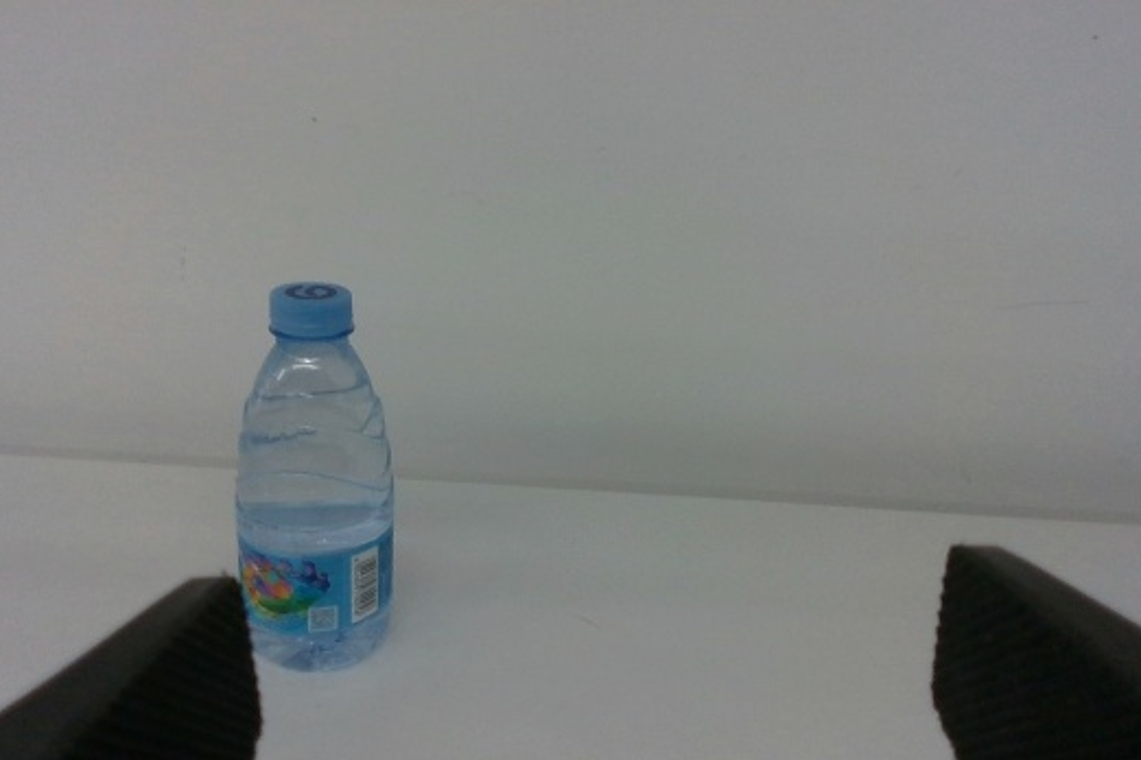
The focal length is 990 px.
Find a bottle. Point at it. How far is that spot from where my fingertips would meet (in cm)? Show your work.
Where the fingertips would meet: pixel (606, 664), depth: about 11.9 cm
Bottle: pixel (315, 455), depth: about 41.3 cm
Forward = object depth - fingertip depth = 41.3 - 11.9 = 29.4 cm
Right of the fingertips: about -10.3 cm
Down from the fingertips: about -0.8 cm
Distance = sqrt(forward^2 + right^2 + down^2) = sqrt(29.4^2 + (-10.3)^2 + (-0.8)^2) = 31.2 cm
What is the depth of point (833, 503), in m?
0.698
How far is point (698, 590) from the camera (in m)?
0.532
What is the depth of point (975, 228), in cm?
62.5
